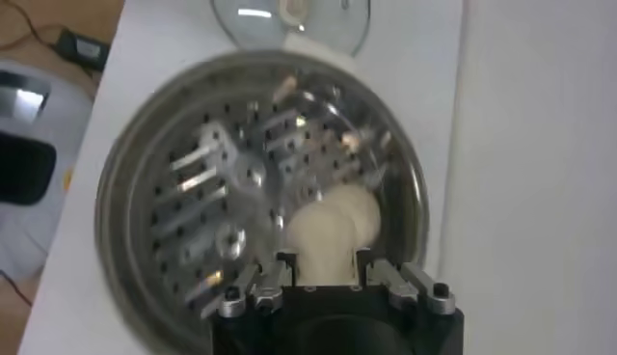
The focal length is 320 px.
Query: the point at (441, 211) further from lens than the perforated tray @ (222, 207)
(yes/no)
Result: Yes.
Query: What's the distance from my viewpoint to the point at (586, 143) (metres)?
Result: 0.521 m.
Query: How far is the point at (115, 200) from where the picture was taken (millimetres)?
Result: 264 mm.
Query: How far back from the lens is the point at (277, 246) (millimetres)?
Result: 346 mm.
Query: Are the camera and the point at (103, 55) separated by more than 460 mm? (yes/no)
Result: Yes.
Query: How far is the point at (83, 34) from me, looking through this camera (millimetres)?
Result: 1124 mm.
